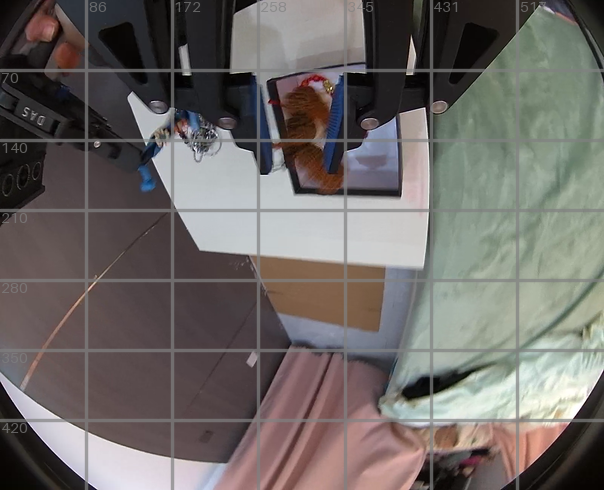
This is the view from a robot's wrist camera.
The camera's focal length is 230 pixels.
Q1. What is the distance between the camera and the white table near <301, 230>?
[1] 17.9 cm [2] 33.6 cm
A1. 2

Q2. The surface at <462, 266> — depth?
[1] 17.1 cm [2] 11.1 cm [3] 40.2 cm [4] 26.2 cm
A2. 4

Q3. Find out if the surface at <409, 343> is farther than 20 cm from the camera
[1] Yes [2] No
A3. 1

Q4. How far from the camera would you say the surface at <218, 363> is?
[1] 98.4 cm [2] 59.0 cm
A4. 1

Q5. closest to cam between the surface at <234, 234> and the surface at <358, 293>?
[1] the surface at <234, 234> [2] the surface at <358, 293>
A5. 1

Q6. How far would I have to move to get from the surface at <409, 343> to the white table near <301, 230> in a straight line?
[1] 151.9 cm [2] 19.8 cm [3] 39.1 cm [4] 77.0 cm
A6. 3

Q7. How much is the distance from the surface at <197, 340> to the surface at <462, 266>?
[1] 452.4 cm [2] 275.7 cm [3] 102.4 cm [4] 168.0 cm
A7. 3

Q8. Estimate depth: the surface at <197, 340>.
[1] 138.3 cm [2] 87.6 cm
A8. 2

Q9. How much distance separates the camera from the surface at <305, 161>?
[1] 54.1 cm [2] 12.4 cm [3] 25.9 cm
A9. 2

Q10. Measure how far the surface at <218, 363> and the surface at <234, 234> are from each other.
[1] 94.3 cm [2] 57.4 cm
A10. 1

